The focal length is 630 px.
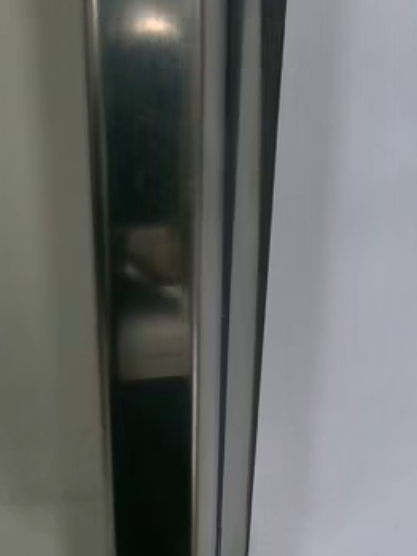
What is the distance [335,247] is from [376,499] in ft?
0.163

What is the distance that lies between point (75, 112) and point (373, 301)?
5.6 centimetres

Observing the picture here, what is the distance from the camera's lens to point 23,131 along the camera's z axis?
9.2 centimetres

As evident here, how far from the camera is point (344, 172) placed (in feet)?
0.324

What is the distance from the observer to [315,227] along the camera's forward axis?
10.1 centimetres

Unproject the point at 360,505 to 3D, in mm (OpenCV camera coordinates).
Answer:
(28, 43, 117)

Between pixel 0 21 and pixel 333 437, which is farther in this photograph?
pixel 333 437

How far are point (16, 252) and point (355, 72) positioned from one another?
0.057 m

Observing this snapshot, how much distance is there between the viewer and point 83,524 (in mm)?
113

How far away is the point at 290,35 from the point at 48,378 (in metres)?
0.065

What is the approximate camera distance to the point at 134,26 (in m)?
0.062

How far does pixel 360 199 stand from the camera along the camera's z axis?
100mm

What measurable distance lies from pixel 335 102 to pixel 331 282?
28 millimetres

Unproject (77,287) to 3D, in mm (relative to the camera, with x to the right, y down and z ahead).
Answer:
(-21, 2, 100)

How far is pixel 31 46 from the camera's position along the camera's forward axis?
89 millimetres

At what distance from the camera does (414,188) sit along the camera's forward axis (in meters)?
0.101

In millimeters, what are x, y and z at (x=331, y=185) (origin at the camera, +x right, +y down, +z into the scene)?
(19, -14, 99)

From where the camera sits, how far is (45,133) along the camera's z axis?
93mm

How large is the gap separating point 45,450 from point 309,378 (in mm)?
48
